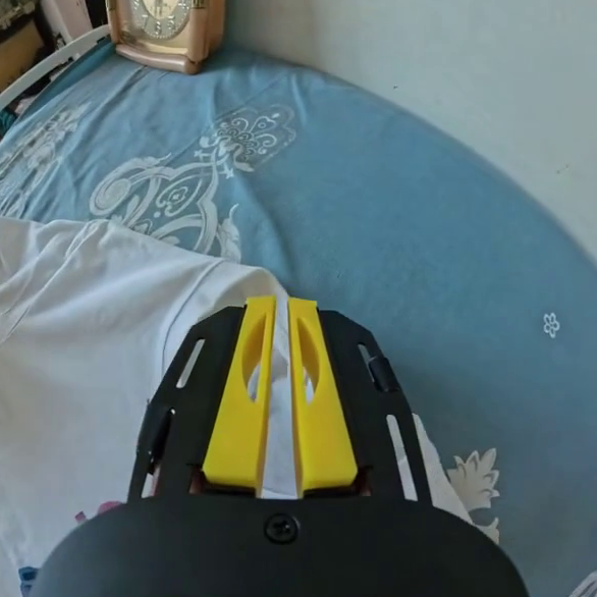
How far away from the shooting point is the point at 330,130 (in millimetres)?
375

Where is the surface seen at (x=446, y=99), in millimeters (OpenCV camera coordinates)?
(218, -289, 327)

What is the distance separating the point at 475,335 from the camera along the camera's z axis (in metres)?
0.270

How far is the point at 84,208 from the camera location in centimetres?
34.6

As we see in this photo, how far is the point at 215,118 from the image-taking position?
393 mm

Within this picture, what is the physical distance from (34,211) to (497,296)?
0.706m

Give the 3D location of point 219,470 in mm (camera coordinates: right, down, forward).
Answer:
(-18, 39, 57)

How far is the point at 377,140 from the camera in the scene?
368 mm

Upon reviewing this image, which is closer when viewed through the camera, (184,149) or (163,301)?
(163,301)

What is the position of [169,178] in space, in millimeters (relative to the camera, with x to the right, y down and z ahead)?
(-177, -169, 354)

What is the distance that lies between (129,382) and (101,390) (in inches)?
1.54

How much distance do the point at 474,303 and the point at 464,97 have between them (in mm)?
288

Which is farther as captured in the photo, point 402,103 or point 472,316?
point 402,103

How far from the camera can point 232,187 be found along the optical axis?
1.110ft

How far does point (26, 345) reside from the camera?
259 millimetres

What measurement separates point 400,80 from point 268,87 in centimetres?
22.3

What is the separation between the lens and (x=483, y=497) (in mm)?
211

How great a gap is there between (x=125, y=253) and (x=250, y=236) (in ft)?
0.500

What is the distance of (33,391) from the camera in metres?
0.243

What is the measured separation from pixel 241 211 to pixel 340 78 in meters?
0.341

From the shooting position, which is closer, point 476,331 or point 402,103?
point 476,331
